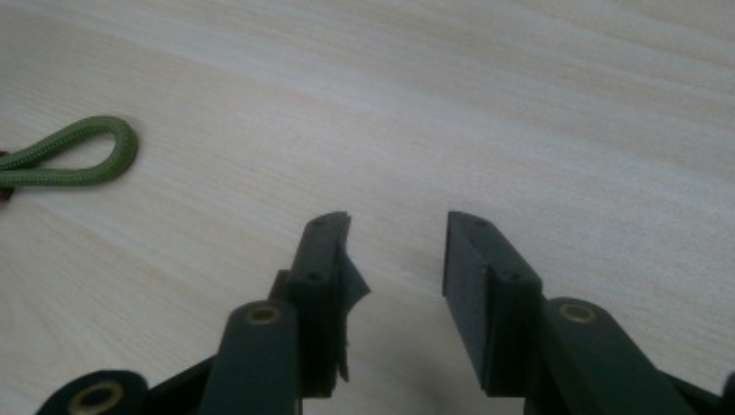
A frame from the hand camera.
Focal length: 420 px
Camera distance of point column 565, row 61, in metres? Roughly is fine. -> 0.14 metres
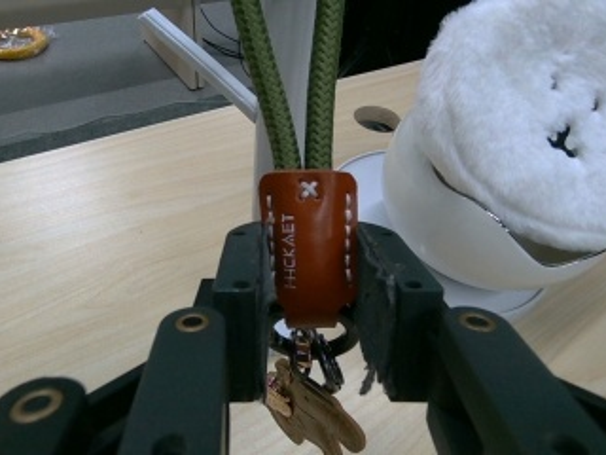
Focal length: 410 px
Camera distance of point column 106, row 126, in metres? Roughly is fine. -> 1.40 metres
